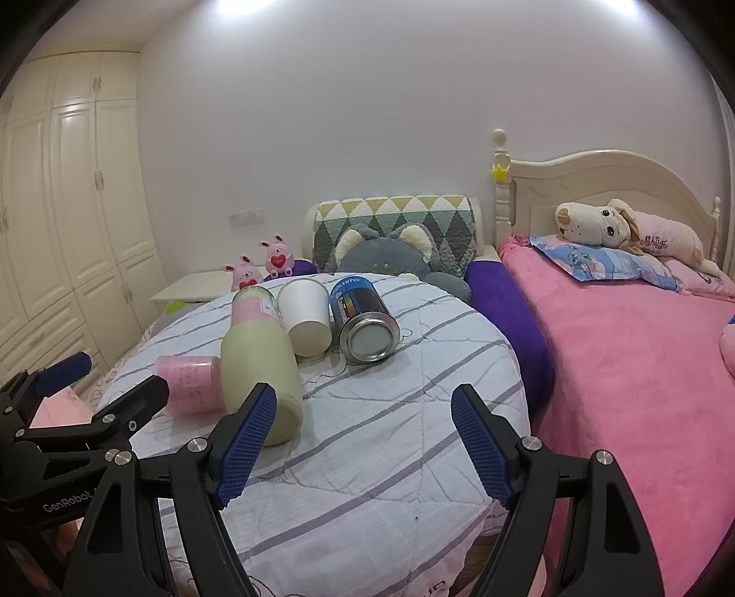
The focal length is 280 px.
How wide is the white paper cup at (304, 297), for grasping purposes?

About 5.6 centimeters.

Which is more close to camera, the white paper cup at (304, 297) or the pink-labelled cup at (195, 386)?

The pink-labelled cup.

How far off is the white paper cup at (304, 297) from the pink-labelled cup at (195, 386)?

About 16.6 centimeters.

